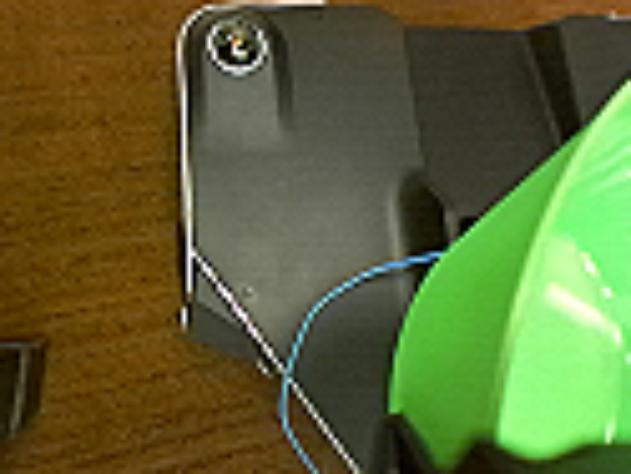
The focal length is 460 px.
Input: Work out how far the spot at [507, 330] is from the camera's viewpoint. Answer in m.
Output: 0.105 metres.
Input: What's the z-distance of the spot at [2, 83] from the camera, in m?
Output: 0.669 metres.
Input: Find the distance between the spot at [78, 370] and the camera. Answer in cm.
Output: 62.8 centimetres.
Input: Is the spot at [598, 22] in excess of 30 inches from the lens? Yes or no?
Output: No.
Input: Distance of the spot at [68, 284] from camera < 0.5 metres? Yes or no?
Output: No.
